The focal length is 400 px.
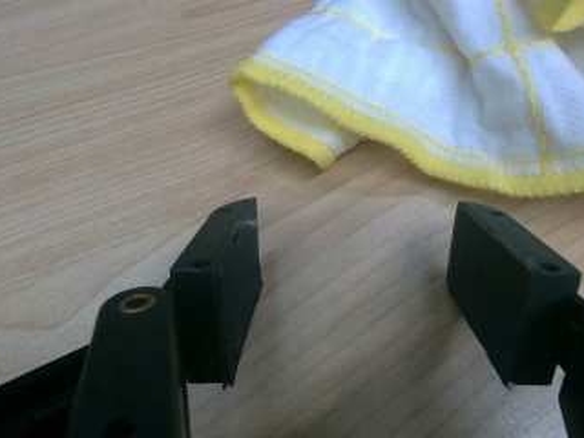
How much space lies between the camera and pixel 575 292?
0.063 meters

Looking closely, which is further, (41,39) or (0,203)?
(41,39)

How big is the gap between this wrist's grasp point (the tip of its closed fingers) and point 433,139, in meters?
0.039

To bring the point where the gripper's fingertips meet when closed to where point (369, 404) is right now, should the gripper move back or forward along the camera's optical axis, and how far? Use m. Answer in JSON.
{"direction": "back", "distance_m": 0.022}

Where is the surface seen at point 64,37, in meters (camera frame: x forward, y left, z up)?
(0.161, 0.089, 0.072)

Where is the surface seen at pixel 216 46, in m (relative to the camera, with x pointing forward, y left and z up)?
(0.154, 0.029, 0.066)

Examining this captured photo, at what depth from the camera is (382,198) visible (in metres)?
0.117

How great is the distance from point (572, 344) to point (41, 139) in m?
0.155

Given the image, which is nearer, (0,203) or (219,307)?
(219,307)

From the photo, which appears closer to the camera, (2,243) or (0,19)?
(2,243)

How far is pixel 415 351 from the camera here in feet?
0.310

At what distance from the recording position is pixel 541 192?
103 millimetres

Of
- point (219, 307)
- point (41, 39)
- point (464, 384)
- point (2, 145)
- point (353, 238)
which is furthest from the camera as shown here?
point (41, 39)

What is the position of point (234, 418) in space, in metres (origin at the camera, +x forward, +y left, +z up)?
(0.090, 0.013, -0.045)

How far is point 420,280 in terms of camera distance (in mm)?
103

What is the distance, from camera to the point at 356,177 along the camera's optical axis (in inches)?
4.74

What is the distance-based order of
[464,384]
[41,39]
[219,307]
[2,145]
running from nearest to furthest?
[219,307], [464,384], [2,145], [41,39]

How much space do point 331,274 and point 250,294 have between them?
27mm

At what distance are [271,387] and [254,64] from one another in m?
0.085

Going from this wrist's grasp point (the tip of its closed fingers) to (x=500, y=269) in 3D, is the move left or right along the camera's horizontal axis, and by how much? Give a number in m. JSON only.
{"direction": "right", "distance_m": 0.021}

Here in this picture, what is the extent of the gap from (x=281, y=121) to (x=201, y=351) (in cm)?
7.0

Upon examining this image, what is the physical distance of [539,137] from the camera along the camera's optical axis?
0.338 feet

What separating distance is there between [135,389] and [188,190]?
0.253ft

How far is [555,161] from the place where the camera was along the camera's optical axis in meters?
0.101

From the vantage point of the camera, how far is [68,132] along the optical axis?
13.6cm

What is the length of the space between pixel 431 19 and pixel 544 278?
0.328ft

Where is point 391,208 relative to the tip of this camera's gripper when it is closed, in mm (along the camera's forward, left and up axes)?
(3, -11, 9)
